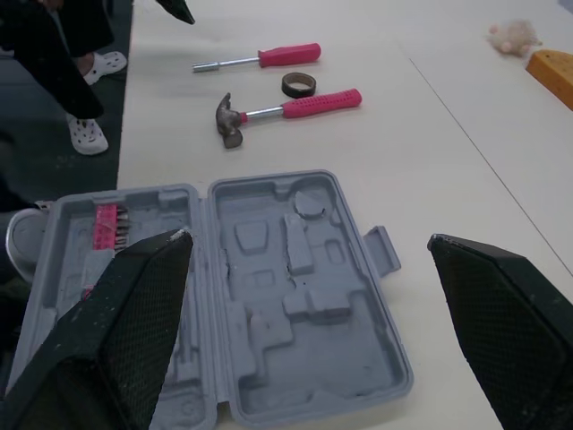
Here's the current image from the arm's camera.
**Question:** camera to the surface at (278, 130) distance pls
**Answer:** 399 mm

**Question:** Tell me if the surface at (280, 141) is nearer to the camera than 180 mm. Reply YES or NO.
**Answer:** NO

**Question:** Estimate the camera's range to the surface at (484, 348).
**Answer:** 76 mm

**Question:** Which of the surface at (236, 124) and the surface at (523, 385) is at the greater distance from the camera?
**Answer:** the surface at (236, 124)

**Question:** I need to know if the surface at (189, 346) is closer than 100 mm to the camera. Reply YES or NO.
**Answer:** NO

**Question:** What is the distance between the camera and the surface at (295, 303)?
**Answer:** 261 mm

